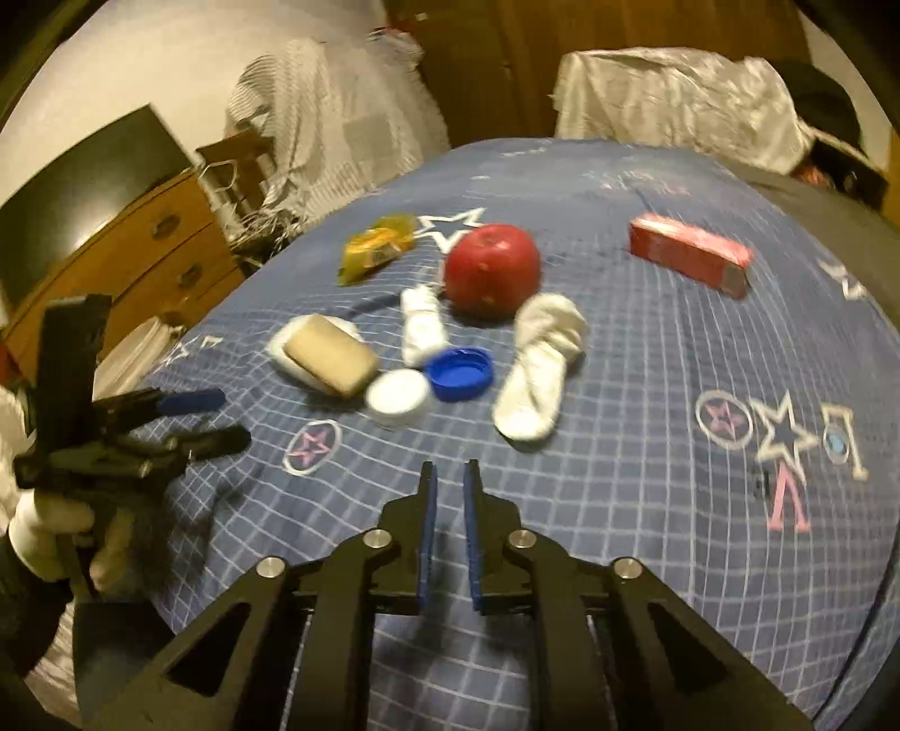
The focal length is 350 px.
Q: If the arms must not cross, with one working from the image's left and the other from its right, which object goes to the left arm, the white wad or the white cap at [397, 394]?
A: The white cap.
Q: Viewed from the camera, which direction does the white wad move if it trades places with the yellow wrapper: left or right?
A: Left.
Q: Assuming they are the same real size, which would fill less of this camera's frame, the white cap at [397, 394] or the yellow wrapper?
A: The yellow wrapper.
Q: In a re-render with exponential distance fog, which would show weaker contrast, the yellow wrapper or the white cap at [397, 394]?
A: The yellow wrapper.
